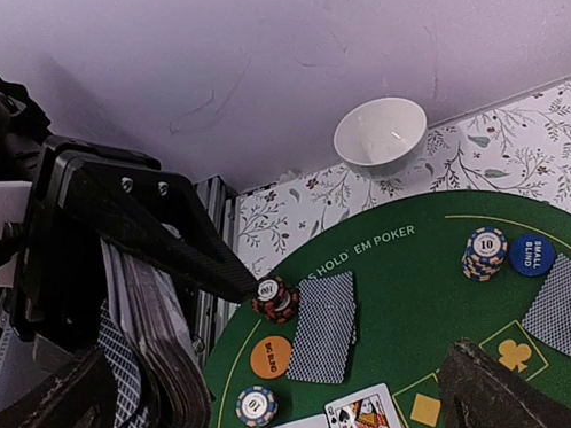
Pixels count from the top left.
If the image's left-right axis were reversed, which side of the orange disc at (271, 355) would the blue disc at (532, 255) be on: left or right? left
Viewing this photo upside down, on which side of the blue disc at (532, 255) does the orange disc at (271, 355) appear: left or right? right
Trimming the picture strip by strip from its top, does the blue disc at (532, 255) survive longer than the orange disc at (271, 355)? no
